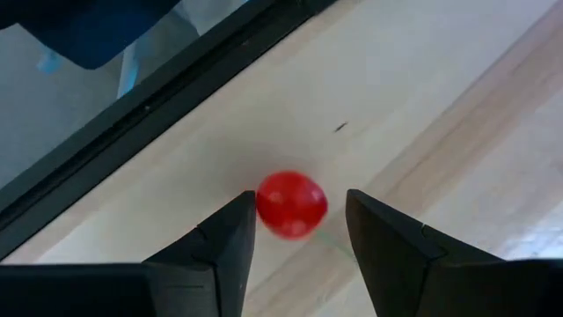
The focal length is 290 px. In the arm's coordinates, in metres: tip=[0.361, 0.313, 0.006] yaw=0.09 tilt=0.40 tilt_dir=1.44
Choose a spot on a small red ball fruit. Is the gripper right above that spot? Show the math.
Small red ball fruit: at (292, 204)
Where the gripper would land: (306, 206)
Gap right in the picture ≈ -0.007 m
Gap up in the picture ≈ 0.002 m
Picture right, in the arm's axes = (cos(yaw), sin(yaw)) = (cos(0.09), sin(0.09)) = (0.996, 0.090)
Picture up, in the arm's axes = (-sin(yaw), cos(yaw)) = (-0.090, 0.996)
Move = gap right * picture right + gap up * picture up = -0.007 * (0.996, 0.090) + 0.002 * (-0.090, 0.996) = (-0.007, 0.001) m
Target = tip + move = (0.361, 0.313) + (-0.007, 0.001) = (0.354, 0.314) m
Length of the move = sqrt((-0.007)^2 + 0.001^2) = 0.007 m
Lined up (within 0.02 m)? 0.007 < 0.02, so yes
